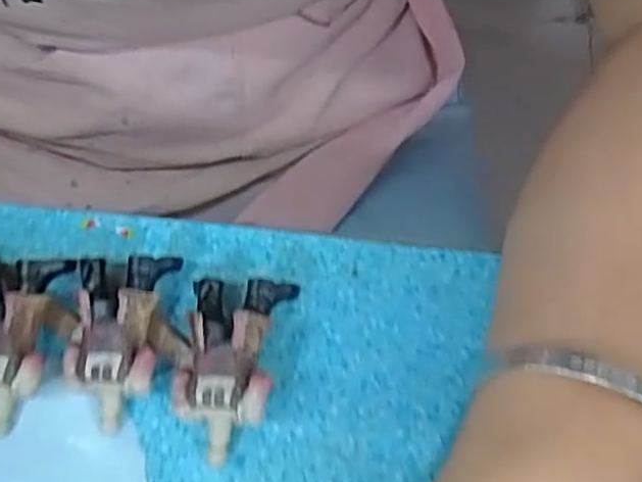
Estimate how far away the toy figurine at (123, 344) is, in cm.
23.8
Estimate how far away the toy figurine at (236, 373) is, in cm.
23.2
